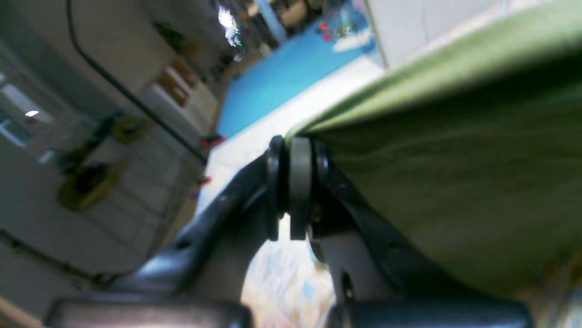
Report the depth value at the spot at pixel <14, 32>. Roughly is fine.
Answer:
94 inches
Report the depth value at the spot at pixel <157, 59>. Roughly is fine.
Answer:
134 inches
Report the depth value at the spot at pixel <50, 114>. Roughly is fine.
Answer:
97 inches
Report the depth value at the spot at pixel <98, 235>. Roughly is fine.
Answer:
87 inches
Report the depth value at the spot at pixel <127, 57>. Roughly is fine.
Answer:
122 inches
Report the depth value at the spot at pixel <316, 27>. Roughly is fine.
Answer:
51 inches
